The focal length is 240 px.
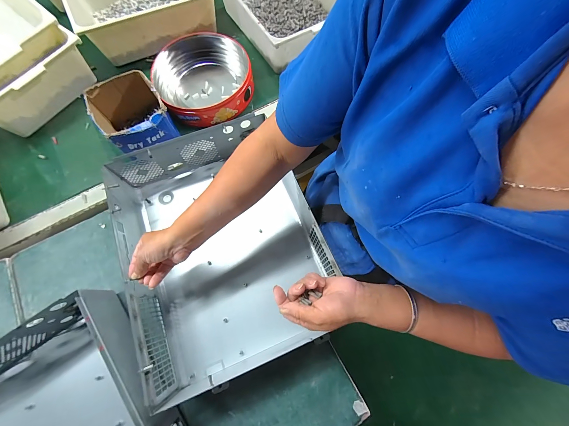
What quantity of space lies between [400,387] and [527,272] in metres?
1.191

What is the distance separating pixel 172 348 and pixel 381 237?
422 millimetres

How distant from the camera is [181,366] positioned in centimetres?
43.2

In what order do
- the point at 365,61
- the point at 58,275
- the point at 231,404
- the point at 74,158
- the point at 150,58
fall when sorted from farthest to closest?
the point at 150,58
the point at 74,158
the point at 58,275
the point at 231,404
the point at 365,61

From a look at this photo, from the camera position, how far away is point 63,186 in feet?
1.849

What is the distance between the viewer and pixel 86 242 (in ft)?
1.710

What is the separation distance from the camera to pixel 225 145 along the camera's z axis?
0.539m

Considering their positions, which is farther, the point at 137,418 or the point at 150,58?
the point at 150,58

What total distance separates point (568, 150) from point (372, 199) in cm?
12.8

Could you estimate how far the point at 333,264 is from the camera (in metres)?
0.401

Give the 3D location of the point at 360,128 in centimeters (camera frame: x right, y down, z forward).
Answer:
(7.4, -8.2, 23.6)

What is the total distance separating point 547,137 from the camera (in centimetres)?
14.4

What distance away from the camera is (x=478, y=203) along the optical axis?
0.571 ft

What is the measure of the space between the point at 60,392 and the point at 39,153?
52.9cm

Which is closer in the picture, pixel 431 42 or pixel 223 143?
pixel 431 42

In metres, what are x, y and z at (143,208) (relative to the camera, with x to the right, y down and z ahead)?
(-0.310, -0.010, 0.535)

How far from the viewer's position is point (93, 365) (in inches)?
17.49

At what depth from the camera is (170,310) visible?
464 mm

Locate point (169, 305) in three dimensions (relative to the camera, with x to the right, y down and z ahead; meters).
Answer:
(-0.220, 0.179, 0.467)

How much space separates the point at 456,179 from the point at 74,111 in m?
0.844

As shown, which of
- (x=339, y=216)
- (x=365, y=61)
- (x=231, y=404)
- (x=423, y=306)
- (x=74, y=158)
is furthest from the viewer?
(x=74, y=158)

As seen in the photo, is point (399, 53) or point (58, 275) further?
point (58, 275)

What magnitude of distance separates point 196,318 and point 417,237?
0.414 meters
